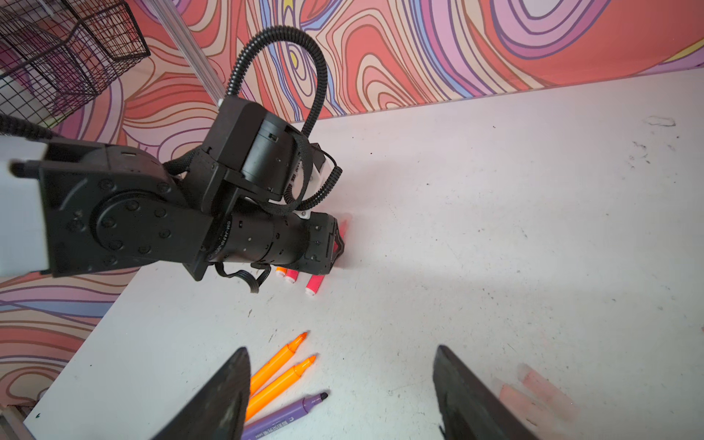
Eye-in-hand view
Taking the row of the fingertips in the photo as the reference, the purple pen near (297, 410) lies below it.
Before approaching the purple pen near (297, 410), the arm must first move 48 mm to the left and 203 mm down.
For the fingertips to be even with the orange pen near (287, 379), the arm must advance 116 mm.
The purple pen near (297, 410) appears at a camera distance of 266 mm.
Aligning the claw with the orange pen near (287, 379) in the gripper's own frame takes 63 mm to the left and 195 mm down.
